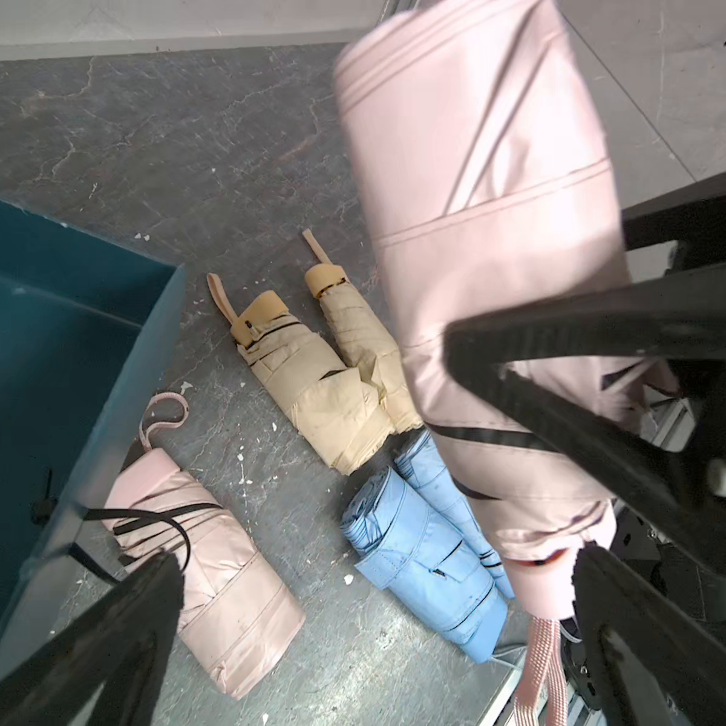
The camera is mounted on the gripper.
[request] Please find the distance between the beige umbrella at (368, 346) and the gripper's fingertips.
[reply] 0.286 m from the fingertips.
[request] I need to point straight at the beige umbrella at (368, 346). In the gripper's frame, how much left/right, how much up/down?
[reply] The gripper should go 0.008 m to the left and 0.081 m down.
